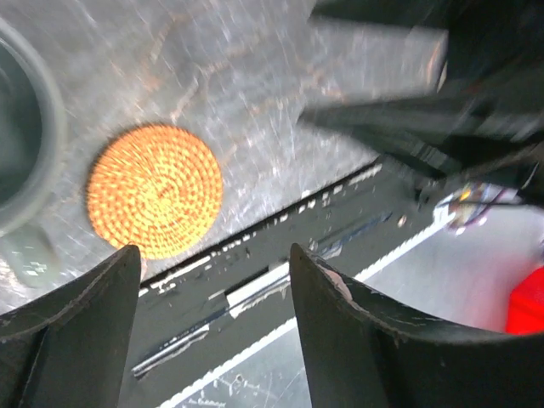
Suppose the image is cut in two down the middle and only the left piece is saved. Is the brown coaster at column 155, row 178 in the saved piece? Yes.
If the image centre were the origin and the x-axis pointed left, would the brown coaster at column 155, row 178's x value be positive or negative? Positive.
